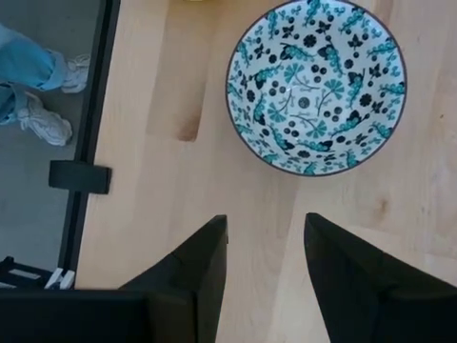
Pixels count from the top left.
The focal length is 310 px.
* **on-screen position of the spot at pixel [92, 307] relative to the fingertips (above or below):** below
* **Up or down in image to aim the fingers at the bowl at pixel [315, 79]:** up
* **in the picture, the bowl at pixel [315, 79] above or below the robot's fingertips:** above
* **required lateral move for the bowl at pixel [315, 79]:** right
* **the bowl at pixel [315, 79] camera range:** 24.9 centimetres
